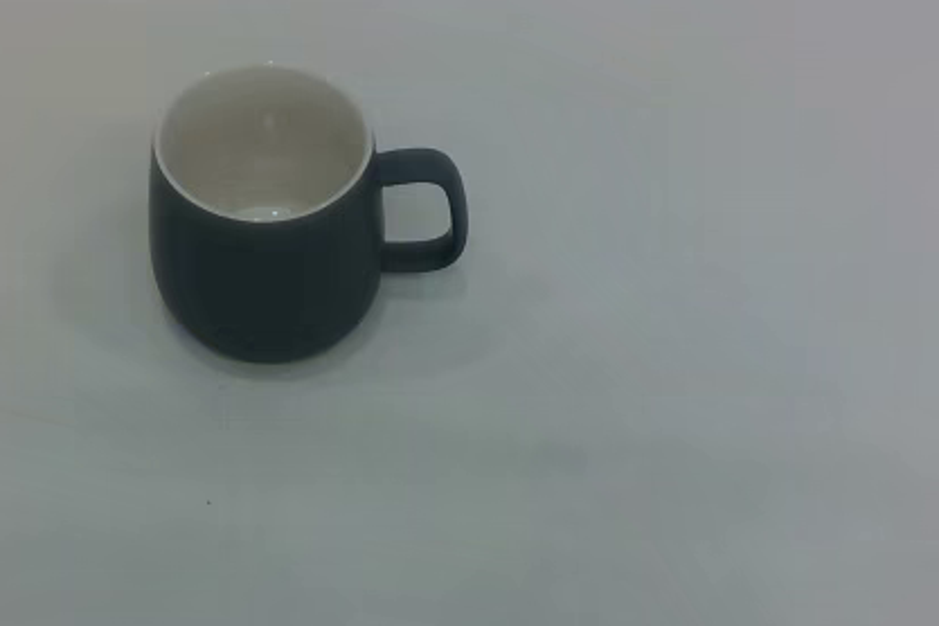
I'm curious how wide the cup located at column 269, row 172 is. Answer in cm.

~10.5 cm

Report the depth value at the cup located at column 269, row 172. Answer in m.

~0.562 m

